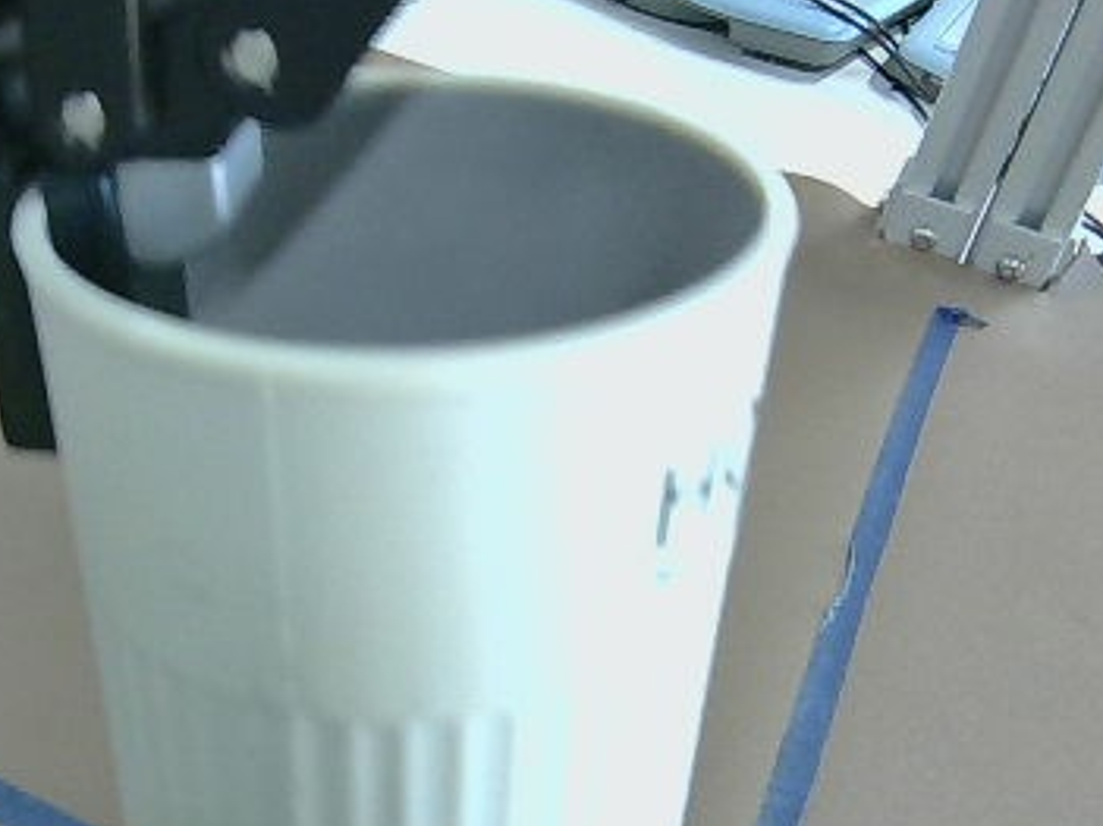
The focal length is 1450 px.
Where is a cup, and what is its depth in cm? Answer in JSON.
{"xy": [410, 497], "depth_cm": 13.4}
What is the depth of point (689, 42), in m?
0.943
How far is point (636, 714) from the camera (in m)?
0.161
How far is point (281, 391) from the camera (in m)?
0.129
